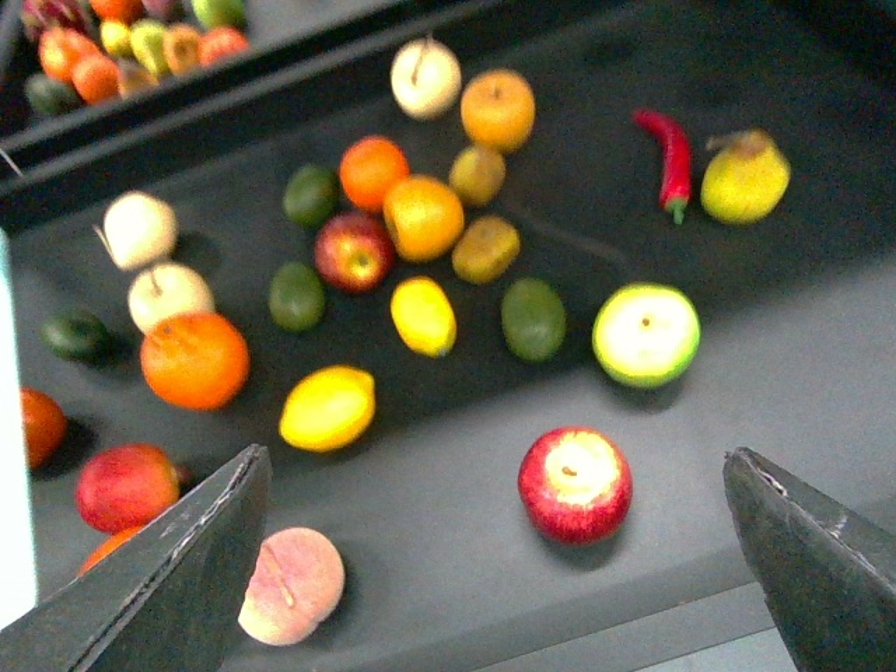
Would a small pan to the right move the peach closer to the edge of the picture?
yes
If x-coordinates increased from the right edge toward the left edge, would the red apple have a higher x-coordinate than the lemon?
no
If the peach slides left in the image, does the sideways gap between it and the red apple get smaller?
no
